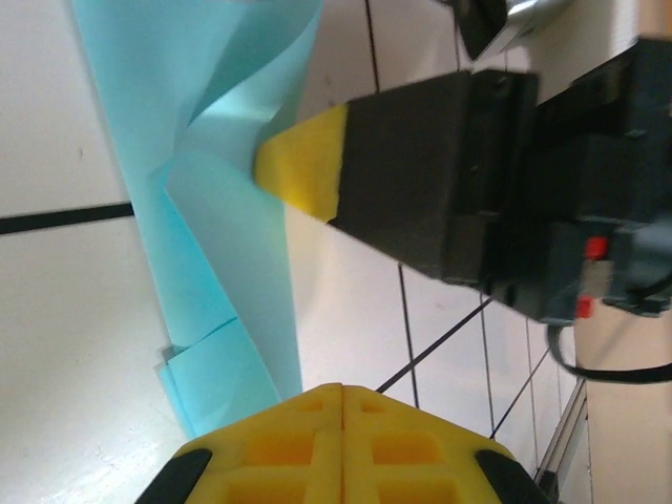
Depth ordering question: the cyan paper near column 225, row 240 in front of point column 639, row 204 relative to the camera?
no
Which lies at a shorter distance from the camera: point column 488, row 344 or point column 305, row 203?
I'd say point column 305, row 203.
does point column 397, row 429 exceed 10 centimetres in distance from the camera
no
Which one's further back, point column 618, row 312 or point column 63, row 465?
Point column 618, row 312 is the farther one.
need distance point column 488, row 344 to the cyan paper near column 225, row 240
24 centimetres or so.
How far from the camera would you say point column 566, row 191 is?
10 centimetres.
